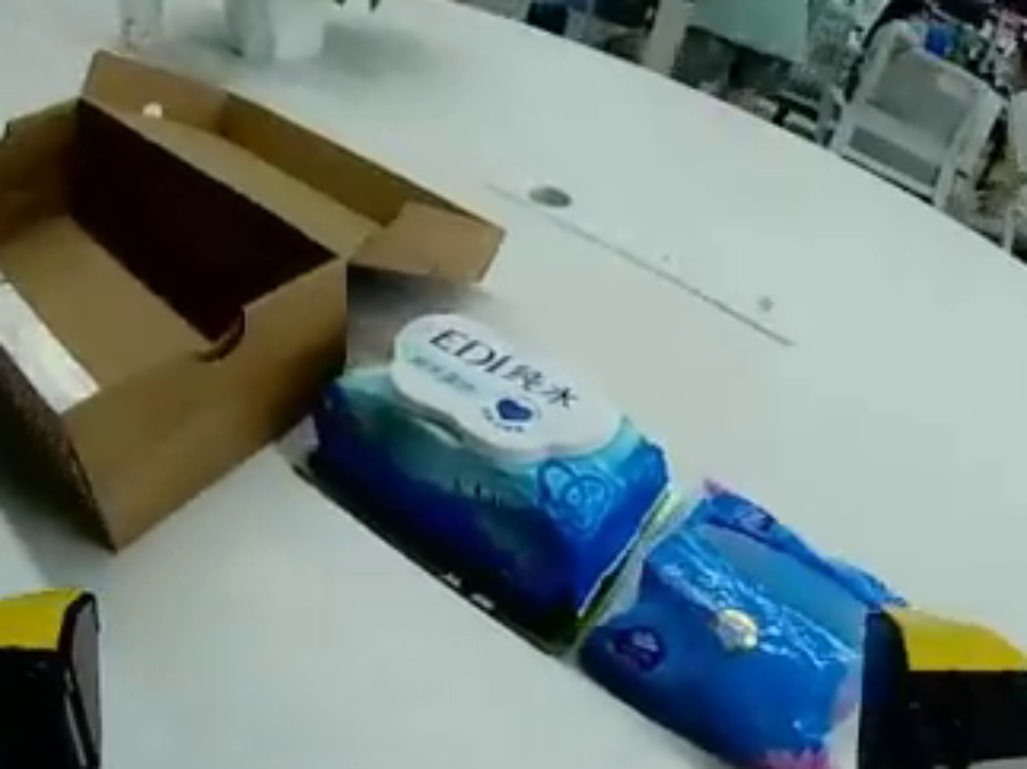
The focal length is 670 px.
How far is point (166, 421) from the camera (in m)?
0.25
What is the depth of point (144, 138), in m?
0.38
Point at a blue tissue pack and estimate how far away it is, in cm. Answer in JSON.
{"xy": [472, 449], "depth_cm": 26.4}
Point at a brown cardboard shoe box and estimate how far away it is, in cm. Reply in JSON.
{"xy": [182, 230], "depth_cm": 37.8}
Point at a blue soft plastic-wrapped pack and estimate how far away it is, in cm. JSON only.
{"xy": [736, 649], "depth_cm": 21.8}
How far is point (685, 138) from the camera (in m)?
0.83
